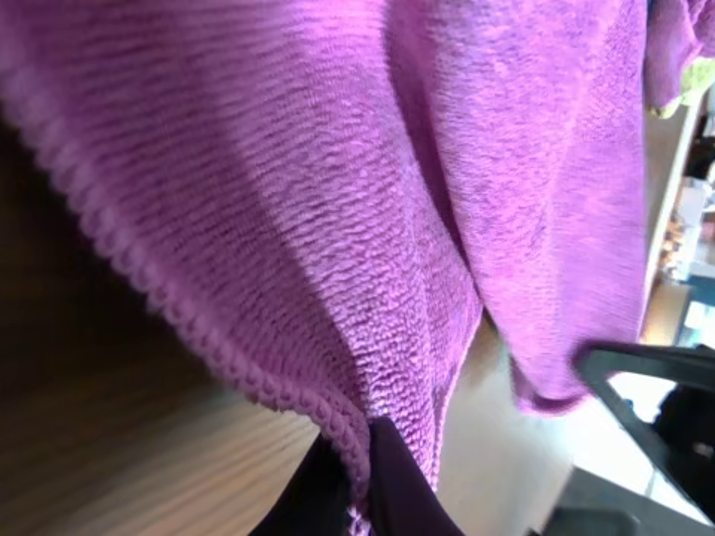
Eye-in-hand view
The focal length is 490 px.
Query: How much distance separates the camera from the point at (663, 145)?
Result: Its depth is about 26.4 in.
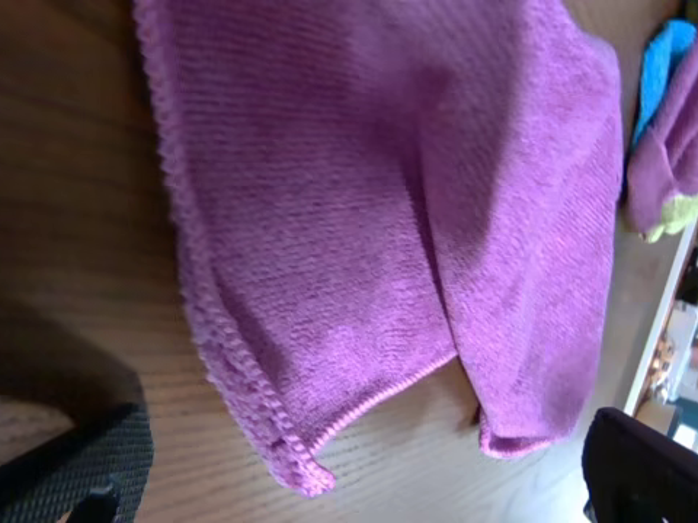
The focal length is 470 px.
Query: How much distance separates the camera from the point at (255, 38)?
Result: Its depth is about 3.7 in.
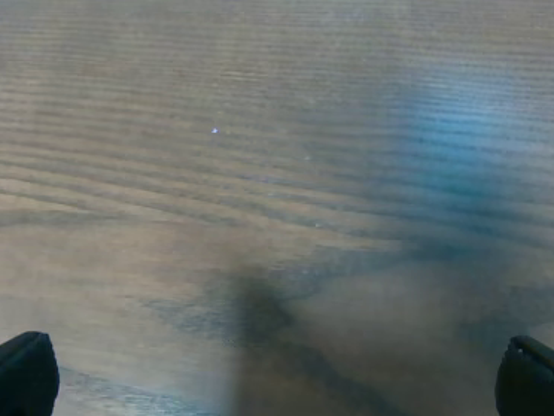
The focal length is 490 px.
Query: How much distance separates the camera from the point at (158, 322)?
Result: Its depth is about 7.6 in.
